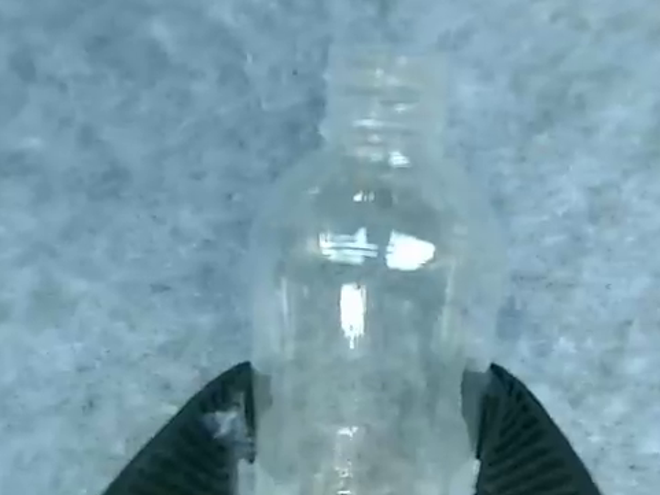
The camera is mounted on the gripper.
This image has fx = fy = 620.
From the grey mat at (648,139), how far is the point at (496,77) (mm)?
25 mm
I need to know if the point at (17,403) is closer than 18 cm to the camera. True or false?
true
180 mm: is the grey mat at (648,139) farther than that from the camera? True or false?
false
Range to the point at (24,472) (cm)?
14.1 cm
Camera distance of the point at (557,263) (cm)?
9.9 cm
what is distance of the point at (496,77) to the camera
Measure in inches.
3.5 in
